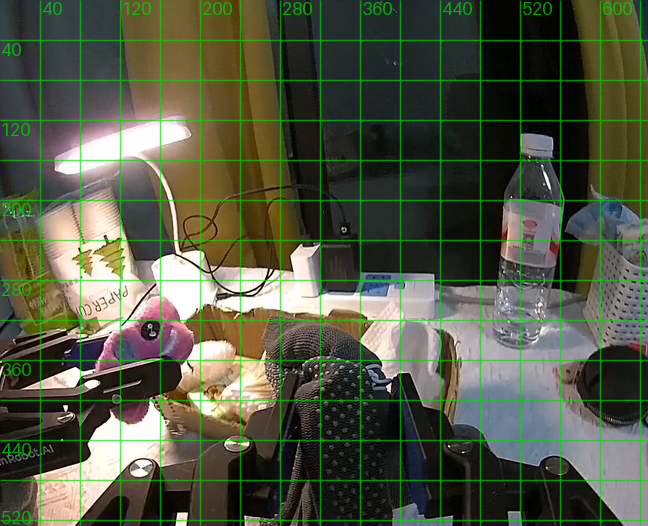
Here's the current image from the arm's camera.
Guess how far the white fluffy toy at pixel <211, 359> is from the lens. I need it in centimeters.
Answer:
about 27.5 cm
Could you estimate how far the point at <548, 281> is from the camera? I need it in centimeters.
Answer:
about 26.6 cm
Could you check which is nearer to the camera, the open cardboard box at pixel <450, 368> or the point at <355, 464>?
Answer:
the point at <355, 464>
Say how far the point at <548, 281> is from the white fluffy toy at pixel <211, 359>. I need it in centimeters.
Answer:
about 32.9 cm
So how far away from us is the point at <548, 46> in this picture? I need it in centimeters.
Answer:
about 58.9 cm
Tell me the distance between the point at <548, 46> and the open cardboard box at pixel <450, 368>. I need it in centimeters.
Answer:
about 92.4 cm
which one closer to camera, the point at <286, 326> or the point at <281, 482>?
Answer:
the point at <281, 482>
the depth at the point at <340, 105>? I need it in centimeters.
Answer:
about 72.5 cm
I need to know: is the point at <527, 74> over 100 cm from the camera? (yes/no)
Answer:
no
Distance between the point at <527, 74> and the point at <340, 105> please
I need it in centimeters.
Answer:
about 51.0 cm
